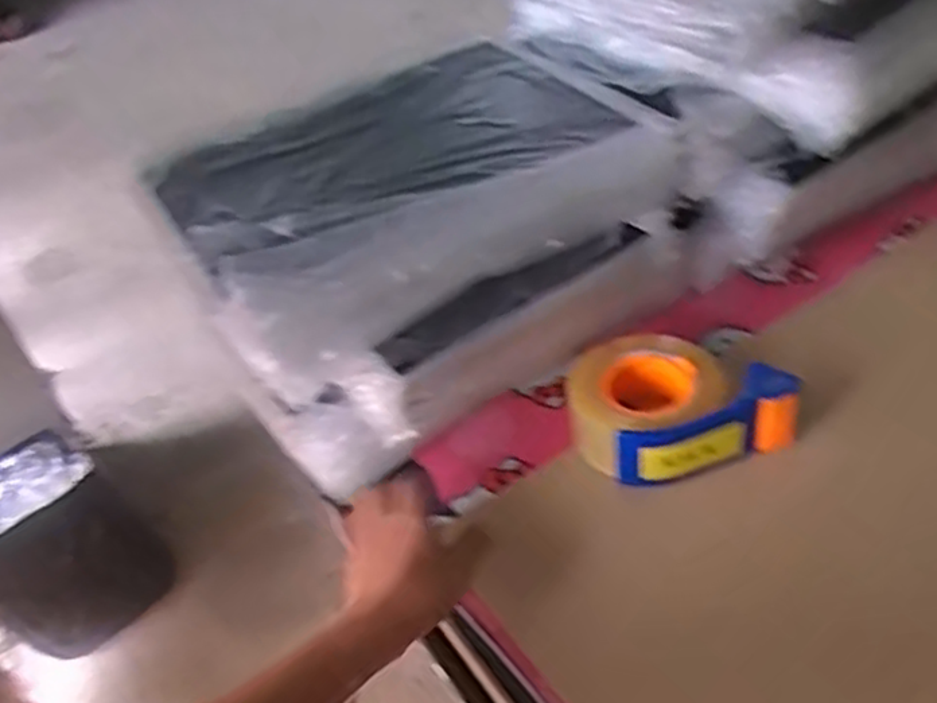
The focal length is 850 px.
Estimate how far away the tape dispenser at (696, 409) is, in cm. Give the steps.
Opposite edges: (570, 421), (801, 381)
Actual span ≈ 18.8 cm
Span in the image = √((801 - 570)² + (421 - 381)²) = 234 px
Distance from the camera = focal length · actual span / span in the image = 850 · 18.8 / 234 = 68.3 cm
